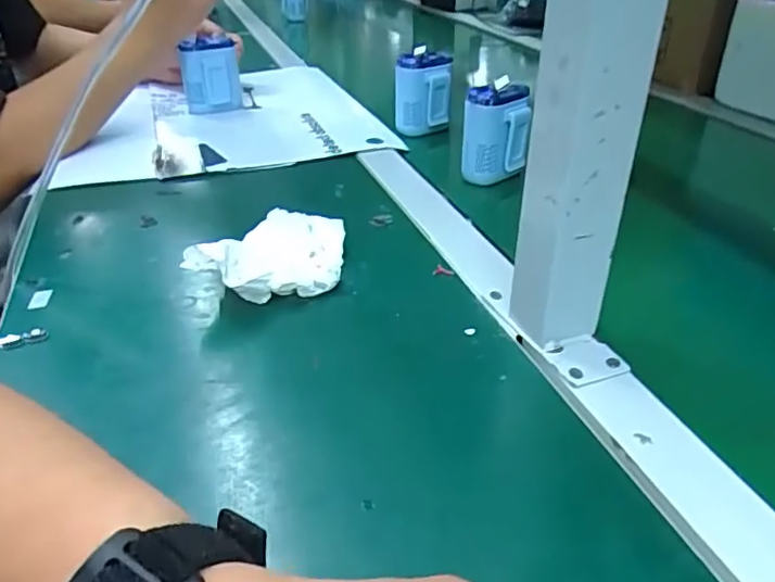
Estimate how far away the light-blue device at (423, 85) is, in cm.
67.5
